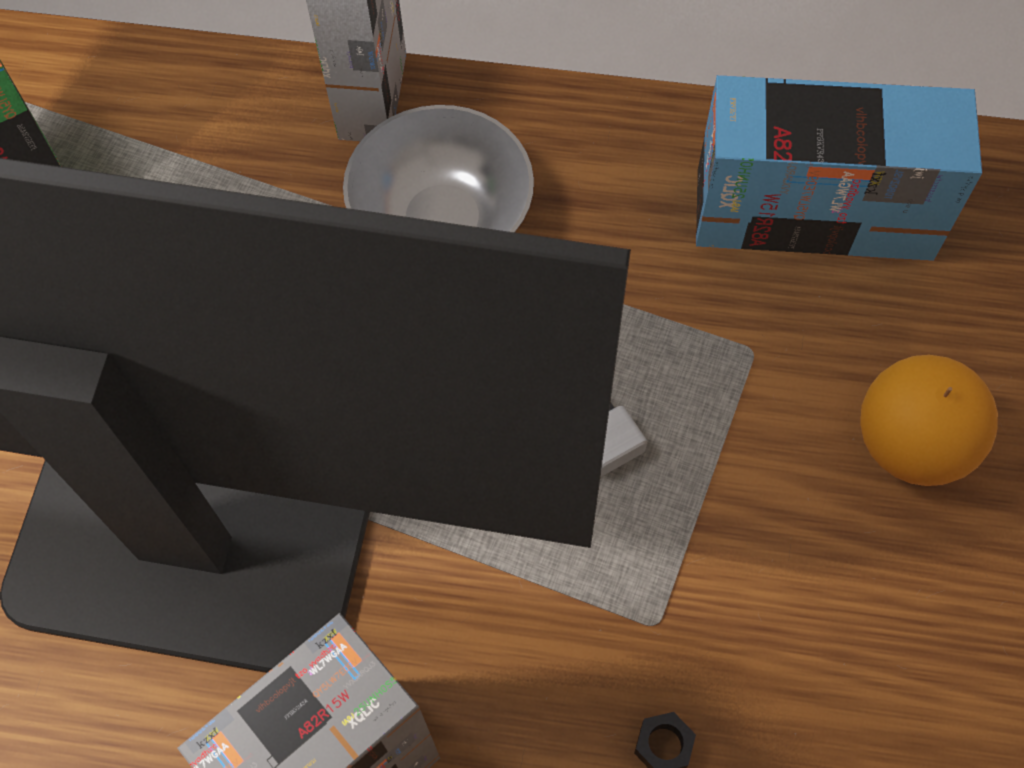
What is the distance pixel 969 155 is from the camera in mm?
834

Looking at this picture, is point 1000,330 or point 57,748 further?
point 1000,330

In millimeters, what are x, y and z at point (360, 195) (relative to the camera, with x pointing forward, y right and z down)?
(925, -107, -133)

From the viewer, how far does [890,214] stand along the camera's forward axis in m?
0.880

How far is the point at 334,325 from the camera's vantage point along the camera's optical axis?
0.529 meters

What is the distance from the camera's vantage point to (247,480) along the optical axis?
73.3cm

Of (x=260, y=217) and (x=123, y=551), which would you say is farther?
(x=123, y=551)

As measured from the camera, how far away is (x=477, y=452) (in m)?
0.630

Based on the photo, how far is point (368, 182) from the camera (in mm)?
934

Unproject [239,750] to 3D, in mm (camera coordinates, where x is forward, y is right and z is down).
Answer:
(633, -132, 178)

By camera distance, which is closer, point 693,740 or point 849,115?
point 693,740

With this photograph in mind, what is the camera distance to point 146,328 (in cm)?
56.5

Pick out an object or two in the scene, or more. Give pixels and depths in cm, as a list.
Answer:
- bowl (442, 169): 95.9 cm
- box (835, 166): 83.5 cm

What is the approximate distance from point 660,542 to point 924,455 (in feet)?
0.569

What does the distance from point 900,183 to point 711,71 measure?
101.3 cm

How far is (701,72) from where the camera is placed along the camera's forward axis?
1812 mm

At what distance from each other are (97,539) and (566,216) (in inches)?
15.51

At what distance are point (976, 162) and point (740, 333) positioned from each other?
0.621 feet
